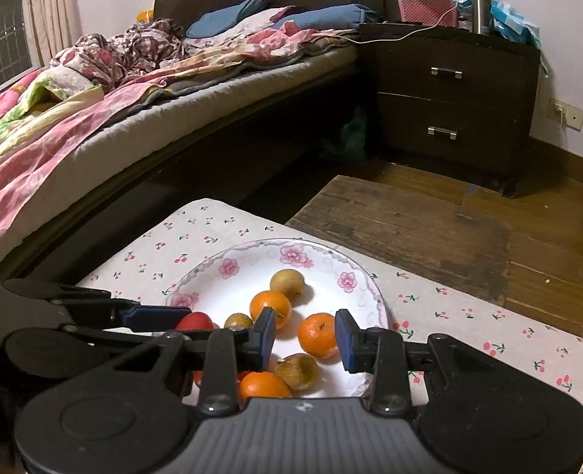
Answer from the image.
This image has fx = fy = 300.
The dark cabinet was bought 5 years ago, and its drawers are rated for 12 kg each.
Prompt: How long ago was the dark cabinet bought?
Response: 5 years ago

Prompt: I'd like to know the distance between the floral white plate at x=238, y=265 and the spot at pixel x=435, y=263. Tell me briefly.
Response: Approximately 20.6 cm.

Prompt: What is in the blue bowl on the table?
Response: There's no blue bowl there; the fruit is on a white plate with pink flowers.

Prompt: How far does the spot at pixel x=332, y=9 sit from the spot at pixel x=96, y=198? Tell me briefly.
Response: approx 94.8 cm

Prompt: Looking at this photo, is the spot at pixel x=264, y=196 or the floral white plate at x=238, y=265 farther from where the picture was taken? Tell me briefly.
Response: The spot at pixel x=264, y=196 sits farther back.

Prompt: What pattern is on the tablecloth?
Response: It has small red flowers with green leaves on a pale background.

Prompt: Does the spot at pixel x=437, y=364 lie farther from the camera than the spot at pixel x=435, y=263?
Response: No

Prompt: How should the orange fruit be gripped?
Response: Gently around its sides, without squeezing.

